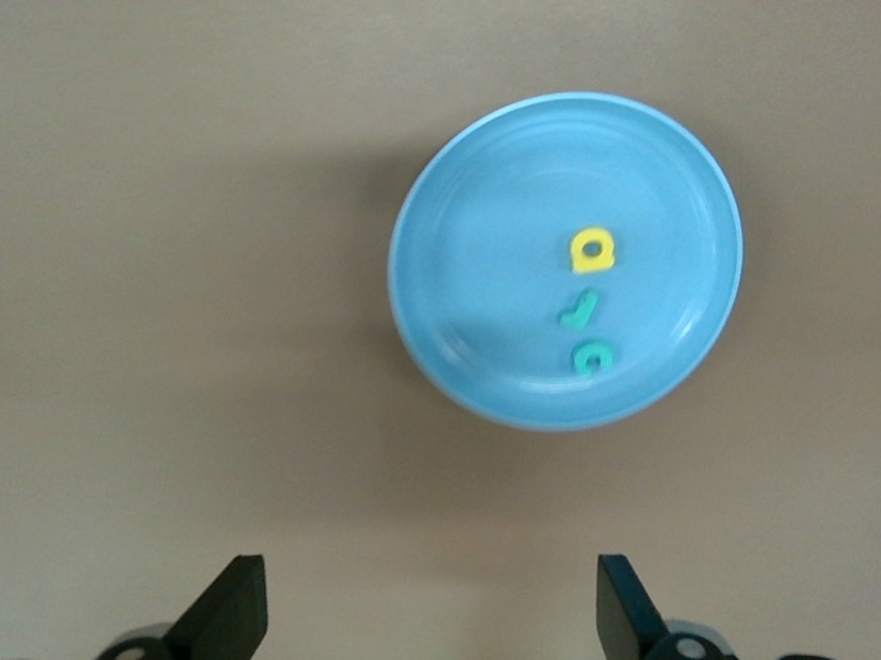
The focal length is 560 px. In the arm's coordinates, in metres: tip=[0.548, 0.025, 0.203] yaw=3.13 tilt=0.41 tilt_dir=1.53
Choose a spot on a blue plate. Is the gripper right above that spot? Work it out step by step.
Blue plate: at (566, 247)
Going straight down, the gripper lands at: (453, 303)
Error right in the image ~ 0.067 m
Error up in the image ~ 0.031 m
Image right, in the arm's axes = (cos(yaw), sin(yaw)) = (cos(3.13), sin(3.13)) = (-1.000, 0.012)
Image up, in the arm's axes = (-sin(yaw), cos(yaw)) = (-0.012, -1.000)
Move = error right * image right + error up * image up = 0.067 * (-1.000, 0.012) + 0.031 * (-0.012, -1.000) = (-0.067, -0.030) m
Goal = tip + move = (0.548, 0.025) + (-0.067, -0.030) = (0.481, -0.005) m
Distance to move = sqrt((-0.067)**2 + (-0.030)**2) = 0.073 m
Lined up (within 0.02 m)? 0.073 >= 0.02, so no
